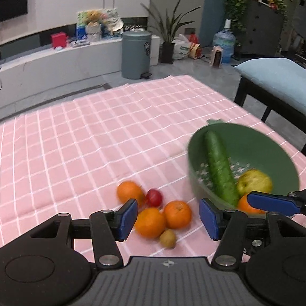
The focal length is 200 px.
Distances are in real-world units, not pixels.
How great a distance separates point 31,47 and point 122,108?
156.0cm

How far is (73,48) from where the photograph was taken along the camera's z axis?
1.36 metres

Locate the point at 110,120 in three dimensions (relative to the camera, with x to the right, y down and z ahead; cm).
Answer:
(-10.5, -7.8, 47.2)

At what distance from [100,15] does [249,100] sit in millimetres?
1537

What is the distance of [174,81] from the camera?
0.66 m

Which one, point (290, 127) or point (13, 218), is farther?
point (290, 127)

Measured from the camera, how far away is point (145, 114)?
497 millimetres

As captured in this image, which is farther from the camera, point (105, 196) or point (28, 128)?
point (28, 128)

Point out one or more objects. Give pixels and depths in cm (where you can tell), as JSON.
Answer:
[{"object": "cucumber", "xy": [218, 169], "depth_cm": 30.0}, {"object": "blue cushion", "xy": [300, 89], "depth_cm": 49.8}, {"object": "green colander", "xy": [284, 156], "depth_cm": 30.0}, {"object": "red tomato", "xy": [154, 196], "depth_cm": 29.7}, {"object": "yellow-green pear", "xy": [253, 182], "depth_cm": 27.9}, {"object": "orange", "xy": [245, 206]}]

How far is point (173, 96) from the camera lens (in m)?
0.58

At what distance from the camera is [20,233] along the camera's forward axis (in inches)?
9.84

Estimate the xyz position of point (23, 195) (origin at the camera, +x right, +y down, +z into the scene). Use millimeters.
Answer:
(-242, 78, 303)

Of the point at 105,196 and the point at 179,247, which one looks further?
the point at 105,196

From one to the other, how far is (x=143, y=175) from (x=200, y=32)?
246.1 cm

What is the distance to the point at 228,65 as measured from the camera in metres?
2.12

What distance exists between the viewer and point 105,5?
1422 millimetres

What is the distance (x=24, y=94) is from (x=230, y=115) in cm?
159.5

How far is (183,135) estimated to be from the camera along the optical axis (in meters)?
0.44
